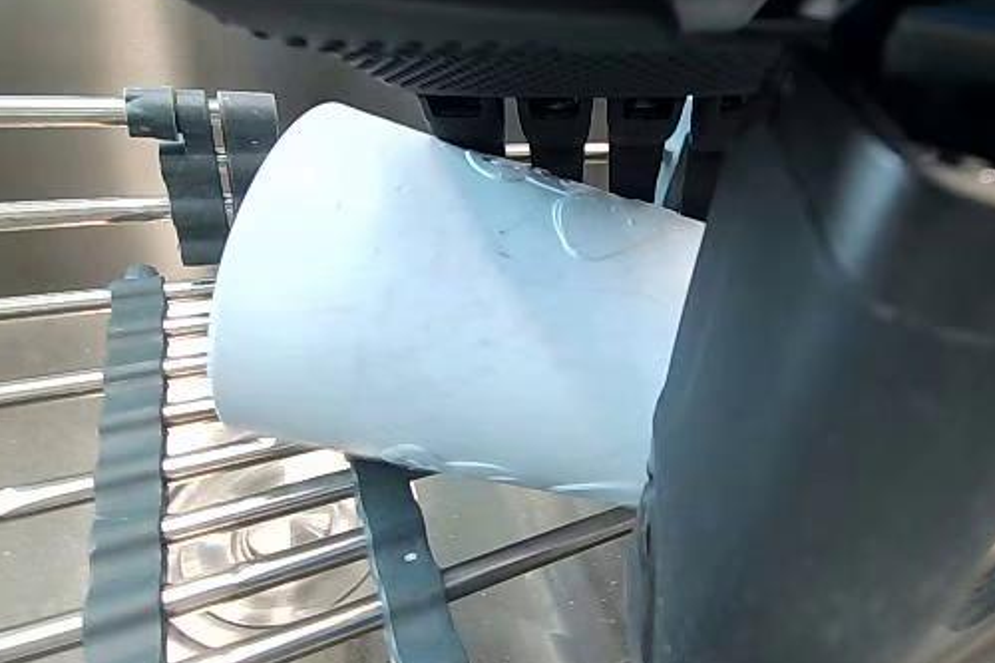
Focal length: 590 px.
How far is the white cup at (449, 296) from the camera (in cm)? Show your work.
Actual size ≈ 5.1 cm
Opposite edges: (408, 467), (483, 158)
Size in pixels = √((483 − 408)² + (467 − 158)²) = 318 px
Distance = focal length × actual size / size in pixels = 590 × 5.1 / 318 = 9.5 cm
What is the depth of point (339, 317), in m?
0.085
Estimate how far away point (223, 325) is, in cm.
8.6
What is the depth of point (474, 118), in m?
0.097
